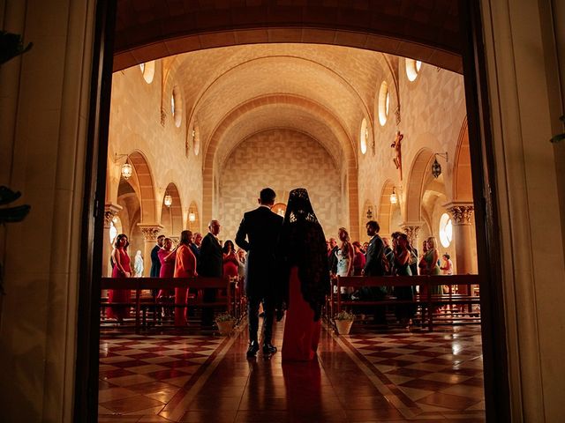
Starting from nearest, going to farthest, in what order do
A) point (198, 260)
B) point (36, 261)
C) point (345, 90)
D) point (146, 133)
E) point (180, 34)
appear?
point (36, 261), point (180, 34), point (198, 260), point (146, 133), point (345, 90)

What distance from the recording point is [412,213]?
47.1 feet

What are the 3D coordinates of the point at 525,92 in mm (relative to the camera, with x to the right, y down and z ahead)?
(1249, -614, 2553)

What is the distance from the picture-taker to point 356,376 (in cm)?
408

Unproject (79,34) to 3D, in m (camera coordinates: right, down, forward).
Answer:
(-1.06, -0.92, 2.59)

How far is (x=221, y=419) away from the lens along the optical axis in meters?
2.91

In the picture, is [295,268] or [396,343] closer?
[295,268]

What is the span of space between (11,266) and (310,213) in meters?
3.24

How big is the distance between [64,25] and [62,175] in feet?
2.64

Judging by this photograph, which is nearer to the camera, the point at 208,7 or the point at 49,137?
the point at 49,137

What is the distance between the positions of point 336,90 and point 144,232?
960 cm

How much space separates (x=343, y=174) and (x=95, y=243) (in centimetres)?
2221

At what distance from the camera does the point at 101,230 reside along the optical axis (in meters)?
2.61

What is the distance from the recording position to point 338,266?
959cm

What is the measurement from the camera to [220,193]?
25859 mm

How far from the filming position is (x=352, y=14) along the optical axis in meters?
5.96

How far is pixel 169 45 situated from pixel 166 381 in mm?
4152

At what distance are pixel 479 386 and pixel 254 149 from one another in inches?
913

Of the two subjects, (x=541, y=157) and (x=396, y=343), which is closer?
(x=541, y=157)

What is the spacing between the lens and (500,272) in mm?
2504

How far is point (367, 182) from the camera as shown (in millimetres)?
19828

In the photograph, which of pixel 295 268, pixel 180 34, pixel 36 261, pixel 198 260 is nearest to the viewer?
pixel 36 261

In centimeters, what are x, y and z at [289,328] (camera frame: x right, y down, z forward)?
(7, 118, 501)
